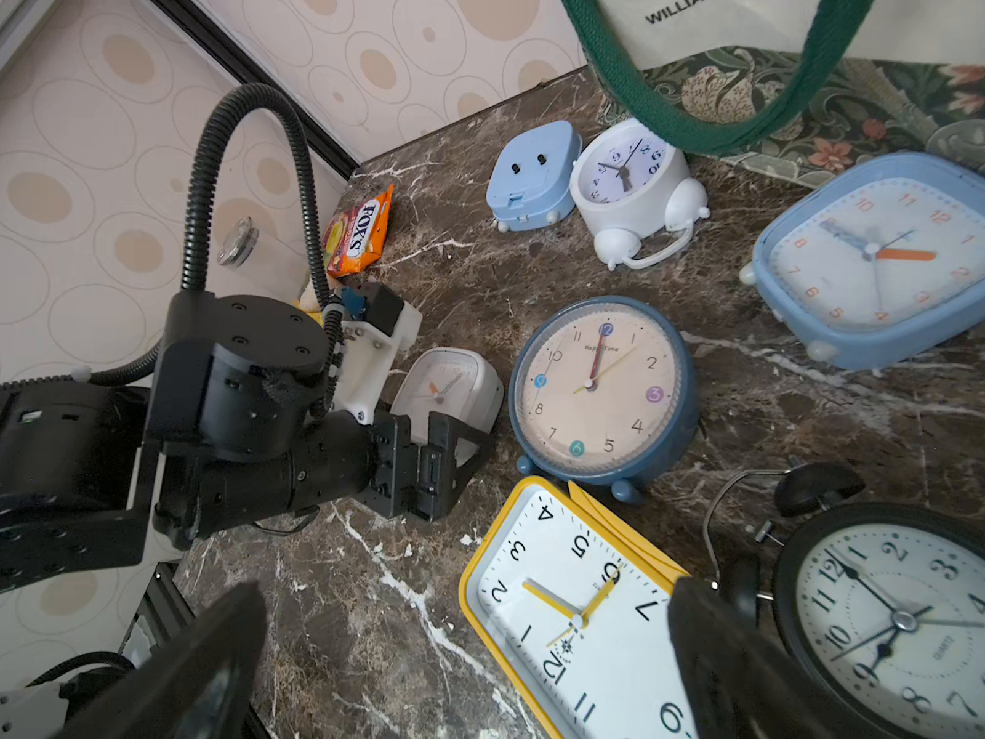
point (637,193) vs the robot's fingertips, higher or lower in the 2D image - higher
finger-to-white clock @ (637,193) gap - 0.30 metres
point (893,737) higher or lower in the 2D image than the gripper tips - lower
